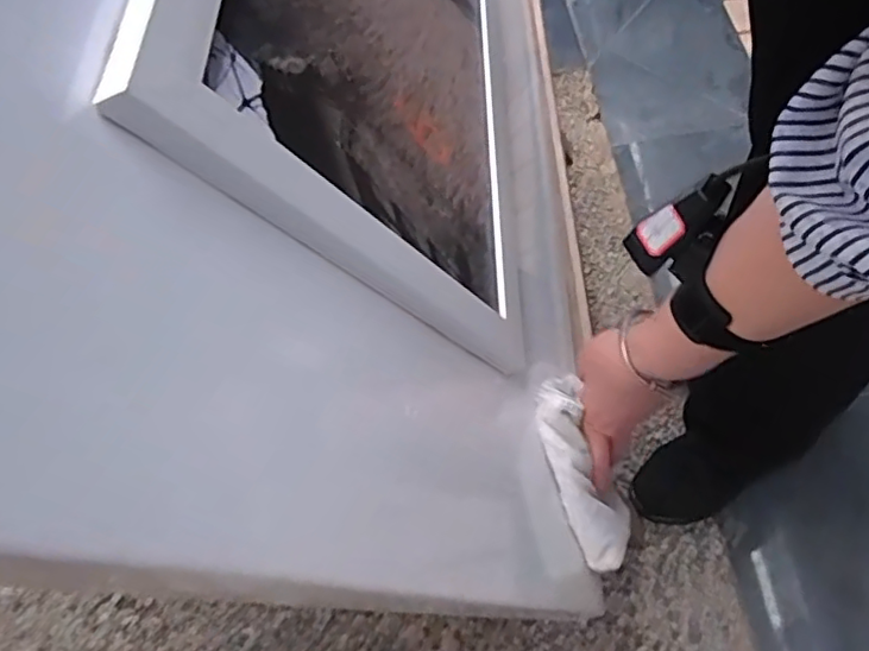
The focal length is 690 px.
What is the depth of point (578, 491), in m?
0.493
